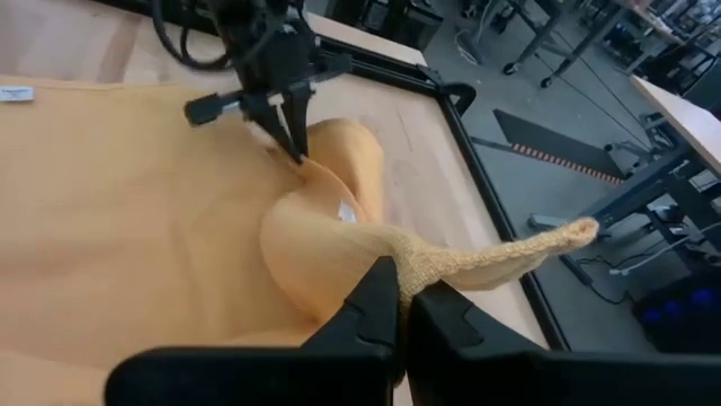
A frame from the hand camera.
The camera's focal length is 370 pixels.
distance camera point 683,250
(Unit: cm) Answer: 230.4 cm.
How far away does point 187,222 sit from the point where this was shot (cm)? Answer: 36.4 cm.
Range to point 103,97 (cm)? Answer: 41.2 cm.
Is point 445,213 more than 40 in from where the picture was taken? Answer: No.
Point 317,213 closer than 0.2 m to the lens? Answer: No.
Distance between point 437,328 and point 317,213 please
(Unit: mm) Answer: 319 mm.
